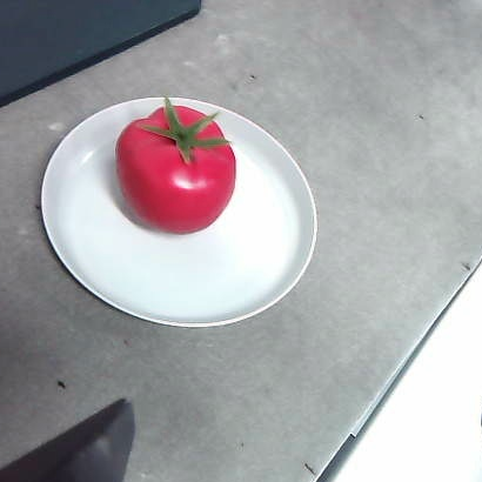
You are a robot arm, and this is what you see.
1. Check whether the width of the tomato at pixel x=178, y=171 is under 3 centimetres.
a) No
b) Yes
a
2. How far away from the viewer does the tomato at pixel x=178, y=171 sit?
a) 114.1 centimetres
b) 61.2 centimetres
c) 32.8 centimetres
c
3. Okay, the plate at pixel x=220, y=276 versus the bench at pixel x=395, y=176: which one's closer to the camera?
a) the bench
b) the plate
b
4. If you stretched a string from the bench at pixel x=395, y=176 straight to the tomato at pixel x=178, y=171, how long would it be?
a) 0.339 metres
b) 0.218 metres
b
